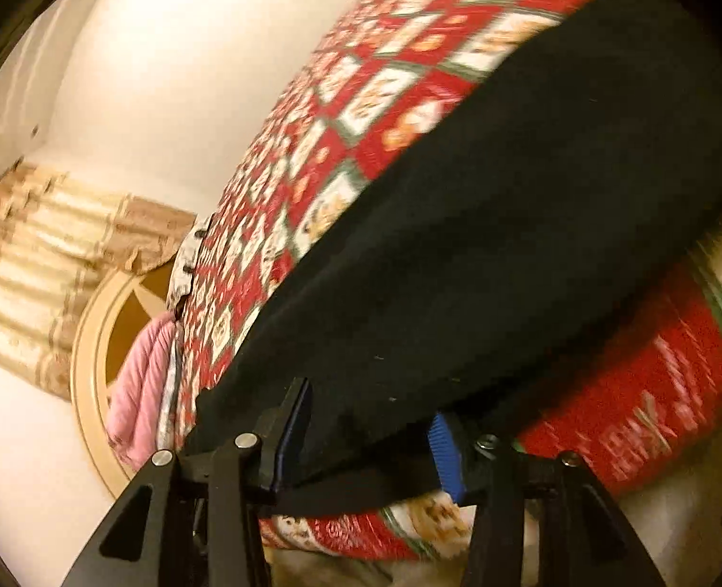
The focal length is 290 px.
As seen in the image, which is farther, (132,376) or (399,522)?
(132,376)

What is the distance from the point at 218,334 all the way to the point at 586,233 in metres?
0.458

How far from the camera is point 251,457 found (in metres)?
0.070

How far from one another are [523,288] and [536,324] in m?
0.013

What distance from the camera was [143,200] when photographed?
159.3 cm

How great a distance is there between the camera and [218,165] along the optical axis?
6.695 ft

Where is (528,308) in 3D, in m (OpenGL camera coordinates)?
(0.055, -0.004, -0.085)

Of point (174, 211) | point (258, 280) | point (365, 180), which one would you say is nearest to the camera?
point (365, 180)

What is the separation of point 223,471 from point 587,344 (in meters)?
0.117

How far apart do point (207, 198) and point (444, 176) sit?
8.602ft

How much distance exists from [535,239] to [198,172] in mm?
2588

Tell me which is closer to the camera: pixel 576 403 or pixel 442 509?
pixel 576 403

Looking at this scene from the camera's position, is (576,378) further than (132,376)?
No

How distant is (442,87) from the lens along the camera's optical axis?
0.156 meters

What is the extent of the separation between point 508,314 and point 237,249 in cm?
51.4

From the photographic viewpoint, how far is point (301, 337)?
0.168 m

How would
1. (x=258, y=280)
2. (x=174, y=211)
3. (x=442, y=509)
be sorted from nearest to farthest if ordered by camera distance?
1. (x=442, y=509)
2. (x=258, y=280)
3. (x=174, y=211)

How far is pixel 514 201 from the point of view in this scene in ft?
0.312

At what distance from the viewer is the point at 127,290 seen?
1.202 metres

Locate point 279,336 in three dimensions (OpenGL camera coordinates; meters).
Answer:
(-0.051, -0.027, -0.179)

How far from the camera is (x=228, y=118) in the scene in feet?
5.914

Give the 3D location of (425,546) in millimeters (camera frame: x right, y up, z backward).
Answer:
(32, -124, -101)

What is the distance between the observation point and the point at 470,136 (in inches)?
4.48
